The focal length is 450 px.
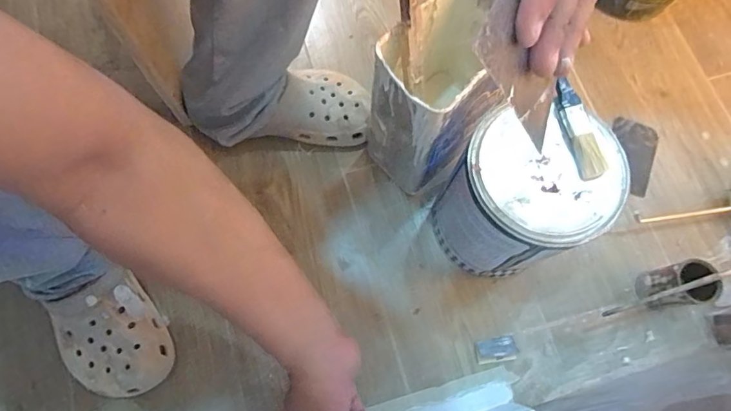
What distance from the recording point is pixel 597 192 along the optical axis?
448 mm

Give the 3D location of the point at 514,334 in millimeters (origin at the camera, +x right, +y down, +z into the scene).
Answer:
(200, 173, 604)

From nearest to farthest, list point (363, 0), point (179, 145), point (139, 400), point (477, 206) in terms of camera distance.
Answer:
1. point (179, 145)
2. point (477, 206)
3. point (139, 400)
4. point (363, 0)

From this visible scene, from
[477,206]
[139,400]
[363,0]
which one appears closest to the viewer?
[477,206]

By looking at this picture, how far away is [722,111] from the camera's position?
713 mm

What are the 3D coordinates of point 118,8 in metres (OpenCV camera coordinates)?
(-0.257, -0.204, 0.466)

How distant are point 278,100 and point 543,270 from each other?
435mm

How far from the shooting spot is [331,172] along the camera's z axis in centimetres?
66.4

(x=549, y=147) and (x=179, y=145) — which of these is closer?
(x=179, y=145)

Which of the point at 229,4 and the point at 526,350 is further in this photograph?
the point at 526,350

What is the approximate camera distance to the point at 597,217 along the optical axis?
1.448 feet

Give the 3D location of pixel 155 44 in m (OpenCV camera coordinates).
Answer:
(-0.258, -0.198, 0.552)

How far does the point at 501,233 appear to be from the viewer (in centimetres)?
44.7

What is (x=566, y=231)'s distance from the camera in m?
0.435

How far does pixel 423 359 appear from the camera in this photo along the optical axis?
1.925 feet

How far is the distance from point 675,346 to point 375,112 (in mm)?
508

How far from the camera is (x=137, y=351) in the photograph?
0.535 metres

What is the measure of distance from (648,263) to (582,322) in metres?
0.130

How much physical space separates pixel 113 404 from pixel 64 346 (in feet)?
0.309

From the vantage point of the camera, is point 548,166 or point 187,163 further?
point 548,166

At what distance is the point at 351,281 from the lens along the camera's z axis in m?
0.619

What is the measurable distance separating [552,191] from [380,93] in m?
0.204

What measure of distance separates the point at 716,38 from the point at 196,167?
2.878 feet
